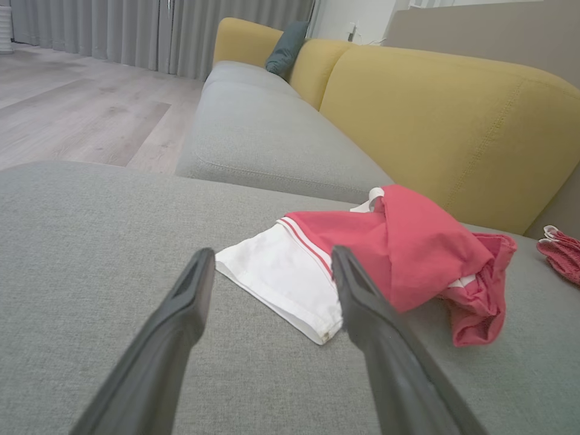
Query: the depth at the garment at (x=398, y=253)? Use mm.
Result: 255 millimeters
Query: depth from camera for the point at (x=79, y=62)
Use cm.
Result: 272.7 centimeters
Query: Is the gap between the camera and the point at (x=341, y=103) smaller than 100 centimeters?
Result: no
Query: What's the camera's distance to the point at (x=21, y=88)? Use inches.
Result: 66.7 inches
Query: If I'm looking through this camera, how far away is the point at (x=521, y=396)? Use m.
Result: 0.250 meters
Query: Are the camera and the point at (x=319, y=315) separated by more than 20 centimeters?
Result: yes
